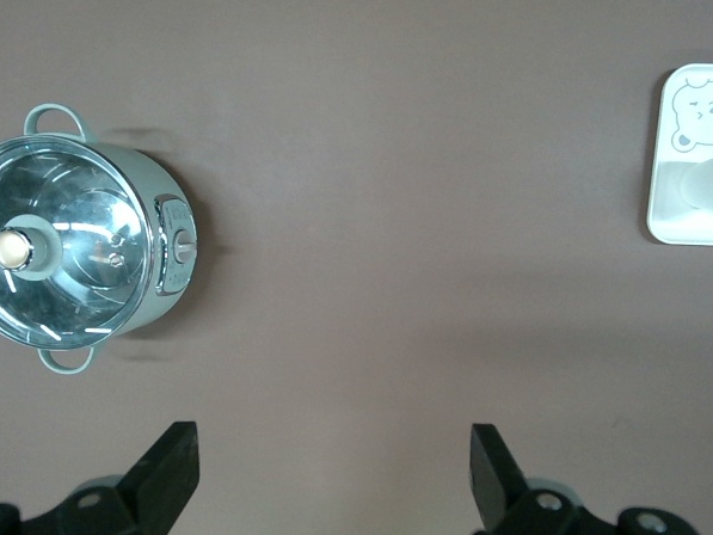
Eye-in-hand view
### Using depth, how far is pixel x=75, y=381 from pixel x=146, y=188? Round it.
about 35 cm

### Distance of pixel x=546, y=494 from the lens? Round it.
about 10 cm

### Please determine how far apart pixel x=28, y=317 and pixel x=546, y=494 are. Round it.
about 63 cm

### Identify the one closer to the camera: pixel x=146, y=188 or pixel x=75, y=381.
pixel x=146, y=188

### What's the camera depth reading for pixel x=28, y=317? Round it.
about 55 cm

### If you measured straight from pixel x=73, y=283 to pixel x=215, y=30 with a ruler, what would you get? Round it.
about 37 cm

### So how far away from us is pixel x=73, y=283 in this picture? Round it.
about 58 cm

